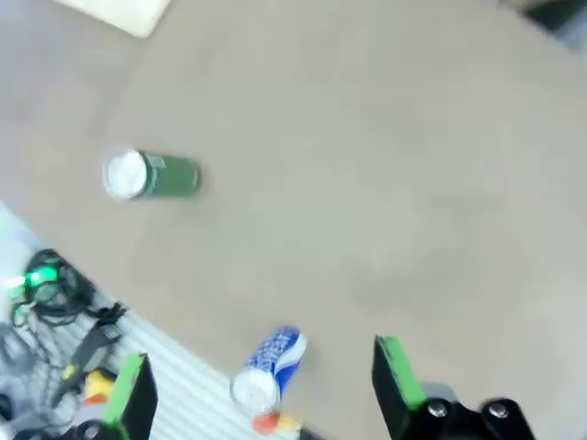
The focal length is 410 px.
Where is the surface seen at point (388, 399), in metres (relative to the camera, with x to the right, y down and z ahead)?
(0.034, 0.064, 0.135)

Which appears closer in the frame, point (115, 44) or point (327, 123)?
point (327, 123)

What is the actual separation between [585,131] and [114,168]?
0.534 metres

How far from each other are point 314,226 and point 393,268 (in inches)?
4.07

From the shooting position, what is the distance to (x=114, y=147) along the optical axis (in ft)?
1.714

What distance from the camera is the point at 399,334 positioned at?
18.36 inches

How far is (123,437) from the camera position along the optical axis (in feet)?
0.357

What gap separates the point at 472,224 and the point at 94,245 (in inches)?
19.66

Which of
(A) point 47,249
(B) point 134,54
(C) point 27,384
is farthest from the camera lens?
(C) point 27,384

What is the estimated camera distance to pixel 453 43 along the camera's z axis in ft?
1.407

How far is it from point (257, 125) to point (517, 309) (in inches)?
15.00

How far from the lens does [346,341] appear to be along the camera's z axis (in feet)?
1.575

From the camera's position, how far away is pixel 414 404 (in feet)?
0.374

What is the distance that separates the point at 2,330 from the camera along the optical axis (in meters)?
0.763

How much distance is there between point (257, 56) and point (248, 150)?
0.386 feet

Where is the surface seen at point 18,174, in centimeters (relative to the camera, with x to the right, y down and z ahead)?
(-44.6, -7.5, 56.4)

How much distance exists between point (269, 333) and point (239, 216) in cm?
15.0

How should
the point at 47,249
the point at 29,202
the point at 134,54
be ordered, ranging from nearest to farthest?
1. the point at 134,54
2. the point at 29,202
3. the point at 47,249

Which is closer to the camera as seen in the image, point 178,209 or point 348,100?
point 348,100

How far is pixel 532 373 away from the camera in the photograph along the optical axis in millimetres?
431

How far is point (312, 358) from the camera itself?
49.0 centimetres

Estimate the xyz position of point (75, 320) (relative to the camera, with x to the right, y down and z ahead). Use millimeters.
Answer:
(-421, 197, 708)
